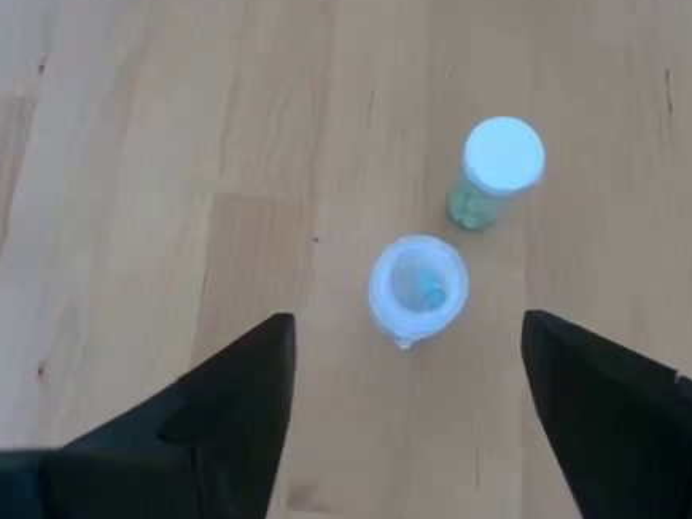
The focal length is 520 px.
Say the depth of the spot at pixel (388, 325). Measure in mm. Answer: 166 millimetres
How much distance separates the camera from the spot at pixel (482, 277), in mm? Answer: 222 millimetres
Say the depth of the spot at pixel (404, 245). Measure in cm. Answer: 16.7 centimetres
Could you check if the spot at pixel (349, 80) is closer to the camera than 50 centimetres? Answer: Yes
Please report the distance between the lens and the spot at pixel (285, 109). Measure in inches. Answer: 9.6 inches
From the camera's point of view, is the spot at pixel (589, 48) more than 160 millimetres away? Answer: Yes
